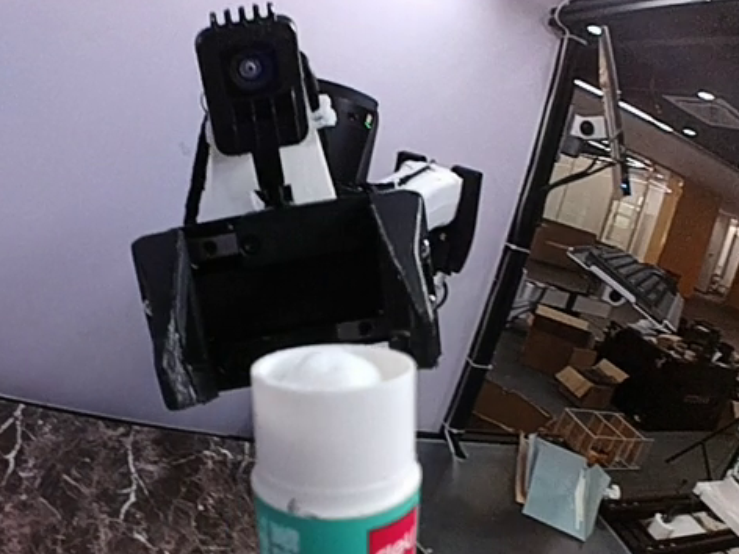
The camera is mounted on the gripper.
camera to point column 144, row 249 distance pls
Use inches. 6.8 in.
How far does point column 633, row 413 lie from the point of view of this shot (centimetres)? 325.0 cm.
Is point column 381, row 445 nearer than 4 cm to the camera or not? Nope.
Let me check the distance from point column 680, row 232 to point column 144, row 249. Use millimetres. 5272 mm.
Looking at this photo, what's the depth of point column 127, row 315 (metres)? 0.729 m.
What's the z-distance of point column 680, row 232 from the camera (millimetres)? 4485 mm.
